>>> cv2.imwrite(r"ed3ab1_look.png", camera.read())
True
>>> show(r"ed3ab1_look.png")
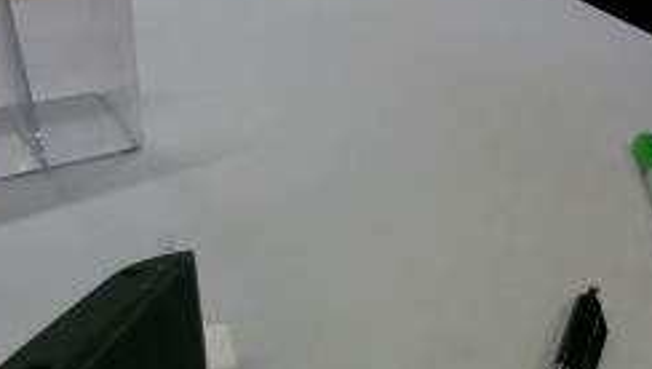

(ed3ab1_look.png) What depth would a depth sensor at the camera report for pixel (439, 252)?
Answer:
24.9 centimetres.
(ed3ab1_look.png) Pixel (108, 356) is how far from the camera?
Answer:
6.8 centimetres.
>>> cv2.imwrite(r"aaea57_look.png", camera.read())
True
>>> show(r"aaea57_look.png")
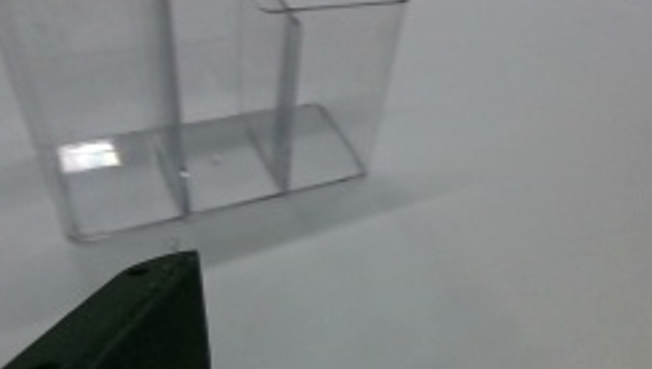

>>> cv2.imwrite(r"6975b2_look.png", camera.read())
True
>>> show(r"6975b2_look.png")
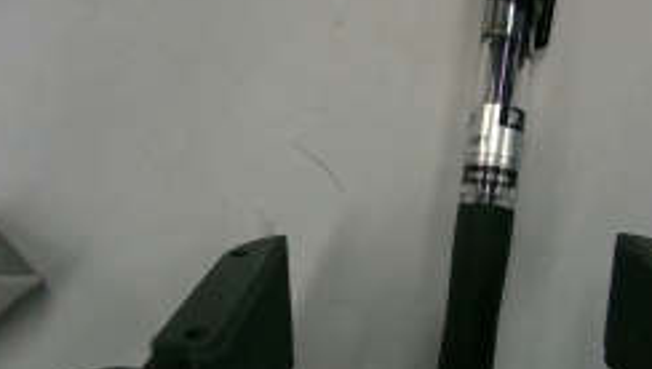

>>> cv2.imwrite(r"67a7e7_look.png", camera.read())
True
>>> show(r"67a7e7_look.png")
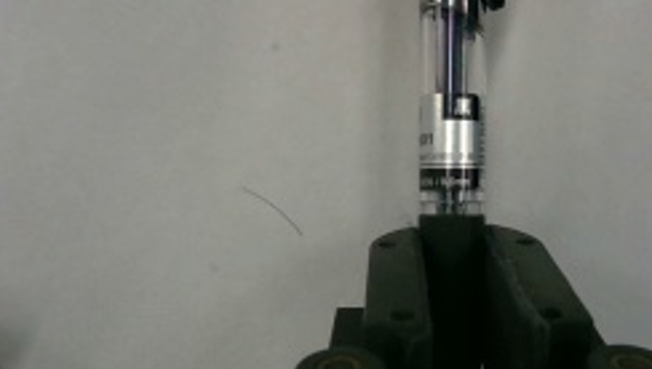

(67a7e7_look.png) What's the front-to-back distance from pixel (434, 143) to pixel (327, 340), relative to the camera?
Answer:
2.5 centimetres.
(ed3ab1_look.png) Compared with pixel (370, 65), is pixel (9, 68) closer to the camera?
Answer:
Yes.
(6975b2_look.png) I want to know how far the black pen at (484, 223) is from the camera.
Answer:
11.5 centimetres.
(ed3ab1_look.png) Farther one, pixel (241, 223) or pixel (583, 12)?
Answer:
Pixel (583, 12).
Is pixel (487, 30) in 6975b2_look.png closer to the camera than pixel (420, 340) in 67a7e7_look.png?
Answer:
No.
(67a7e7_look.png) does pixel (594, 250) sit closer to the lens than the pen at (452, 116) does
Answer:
No.
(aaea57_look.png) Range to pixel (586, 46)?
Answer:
39.4 centimetres.
